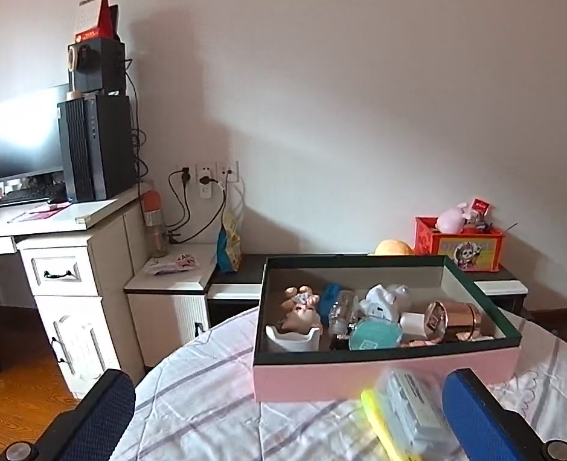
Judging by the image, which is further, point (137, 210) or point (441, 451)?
point (137, 210)

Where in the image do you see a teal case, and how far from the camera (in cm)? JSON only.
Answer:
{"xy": [375, 336], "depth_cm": 37.2}

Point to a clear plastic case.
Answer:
(415,411)

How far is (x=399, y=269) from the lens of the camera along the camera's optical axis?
53.7cm

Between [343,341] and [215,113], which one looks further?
[215,113]

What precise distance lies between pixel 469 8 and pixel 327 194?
1.040 meters

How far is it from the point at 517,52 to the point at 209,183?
1457 mm

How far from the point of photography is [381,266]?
53.6 centimetres

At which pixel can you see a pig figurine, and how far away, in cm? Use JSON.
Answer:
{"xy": [301, 311], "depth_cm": 41.8}

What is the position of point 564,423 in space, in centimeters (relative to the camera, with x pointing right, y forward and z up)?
(27.8, 24.9, -18.1)

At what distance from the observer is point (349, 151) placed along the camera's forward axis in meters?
1.421

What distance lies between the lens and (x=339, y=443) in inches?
10.94

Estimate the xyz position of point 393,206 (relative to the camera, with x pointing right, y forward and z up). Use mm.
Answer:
(446, 1472, 103)

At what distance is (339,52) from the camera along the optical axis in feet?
4.321

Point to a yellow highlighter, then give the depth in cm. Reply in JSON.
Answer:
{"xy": [387, 437], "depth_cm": 26.7}

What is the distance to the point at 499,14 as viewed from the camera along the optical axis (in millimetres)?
1222

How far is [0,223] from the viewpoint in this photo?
105.5cm

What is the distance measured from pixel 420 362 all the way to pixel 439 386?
0.140 feet

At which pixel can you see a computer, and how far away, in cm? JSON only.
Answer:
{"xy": [96, 148], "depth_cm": 110.6}

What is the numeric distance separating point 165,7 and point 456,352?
1.547 meters

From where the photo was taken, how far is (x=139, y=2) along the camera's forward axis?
126.3cm
